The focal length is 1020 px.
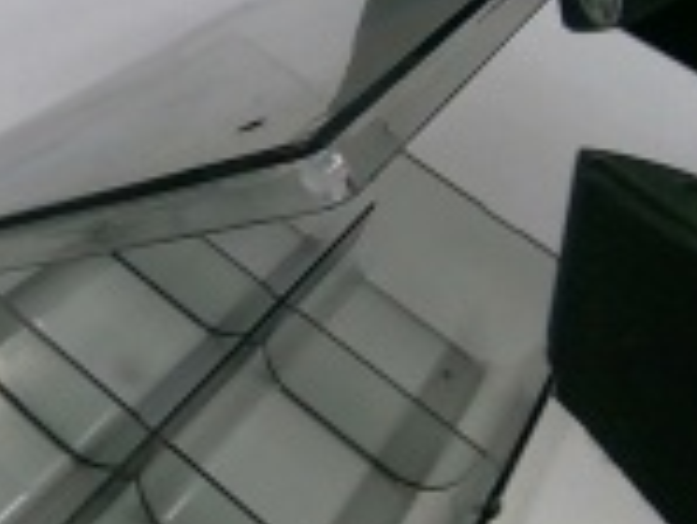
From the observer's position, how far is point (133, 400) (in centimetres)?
24.9

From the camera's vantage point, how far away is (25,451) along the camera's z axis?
0.23m

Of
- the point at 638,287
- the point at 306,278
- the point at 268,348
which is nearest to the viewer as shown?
the point at 638,287

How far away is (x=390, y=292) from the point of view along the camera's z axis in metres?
0.33

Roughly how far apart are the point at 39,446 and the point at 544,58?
343mm

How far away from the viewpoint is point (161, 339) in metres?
0.27

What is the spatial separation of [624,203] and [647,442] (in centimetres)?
2.1

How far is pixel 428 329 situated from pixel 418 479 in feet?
0.18

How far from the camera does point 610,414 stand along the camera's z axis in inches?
4.07

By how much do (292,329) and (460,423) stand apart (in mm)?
53

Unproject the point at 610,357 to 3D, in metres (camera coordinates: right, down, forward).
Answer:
(0.023, 0.008, 0.102)

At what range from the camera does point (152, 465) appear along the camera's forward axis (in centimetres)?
23.8

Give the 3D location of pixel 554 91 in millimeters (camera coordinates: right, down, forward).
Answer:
(89, -77, 479)

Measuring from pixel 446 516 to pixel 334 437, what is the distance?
34 millimetres

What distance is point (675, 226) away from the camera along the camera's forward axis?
9.3 cm

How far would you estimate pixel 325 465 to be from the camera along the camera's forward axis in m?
0.27

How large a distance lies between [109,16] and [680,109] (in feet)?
0.94

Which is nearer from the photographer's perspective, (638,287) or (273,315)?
(638,287)

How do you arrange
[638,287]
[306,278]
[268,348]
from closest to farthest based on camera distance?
[638,287], [268,348], [306,278]

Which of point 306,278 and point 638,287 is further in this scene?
point 306,278

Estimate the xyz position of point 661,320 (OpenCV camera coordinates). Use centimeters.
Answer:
(2.6, 0.5, 9.5)

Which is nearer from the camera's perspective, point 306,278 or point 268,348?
point 268,348

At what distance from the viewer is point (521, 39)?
0.50 meters
